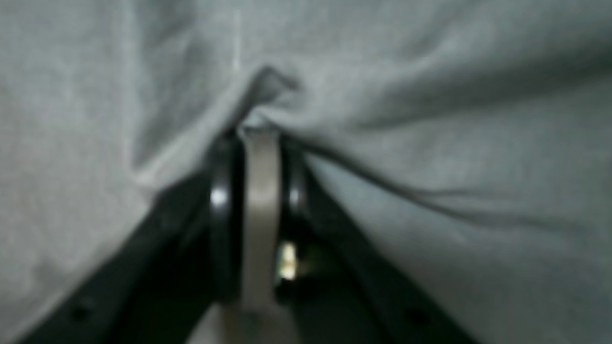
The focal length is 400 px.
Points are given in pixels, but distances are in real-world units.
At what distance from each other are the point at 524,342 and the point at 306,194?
0.245ft

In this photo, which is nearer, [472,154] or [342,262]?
[342,262]

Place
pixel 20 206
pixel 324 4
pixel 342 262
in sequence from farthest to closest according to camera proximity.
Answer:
1. pixel 20 206
2. pixel 324 4
3. pixel 342 262

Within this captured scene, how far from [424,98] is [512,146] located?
2.5 cm

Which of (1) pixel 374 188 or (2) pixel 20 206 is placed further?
(2) pixel 20 206

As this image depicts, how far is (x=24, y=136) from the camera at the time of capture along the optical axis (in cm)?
12.7

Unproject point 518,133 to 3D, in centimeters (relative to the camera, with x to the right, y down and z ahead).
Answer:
(5.0, -0.9, 10.4)

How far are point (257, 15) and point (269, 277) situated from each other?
0.216ft

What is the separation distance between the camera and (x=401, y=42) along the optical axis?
99 mm

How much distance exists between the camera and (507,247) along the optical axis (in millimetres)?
107

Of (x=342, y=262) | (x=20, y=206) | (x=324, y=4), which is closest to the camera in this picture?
(x=342, y=262)

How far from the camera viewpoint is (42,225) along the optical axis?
14.2cm

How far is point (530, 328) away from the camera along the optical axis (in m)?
0.114

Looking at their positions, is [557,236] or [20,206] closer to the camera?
[557,236]

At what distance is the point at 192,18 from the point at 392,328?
89 mm

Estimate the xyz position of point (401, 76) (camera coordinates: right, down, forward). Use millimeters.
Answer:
(22, -22, 100)

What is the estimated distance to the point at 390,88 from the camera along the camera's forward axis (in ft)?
0.329

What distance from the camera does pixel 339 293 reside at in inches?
3.03

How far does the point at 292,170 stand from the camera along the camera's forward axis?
9.6 centimetres

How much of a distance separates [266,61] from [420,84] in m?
0.037

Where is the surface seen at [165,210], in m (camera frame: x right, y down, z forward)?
(-0.031, 0.009, 0.086)

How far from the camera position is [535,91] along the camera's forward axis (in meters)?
0.100

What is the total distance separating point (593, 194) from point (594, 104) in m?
0.022
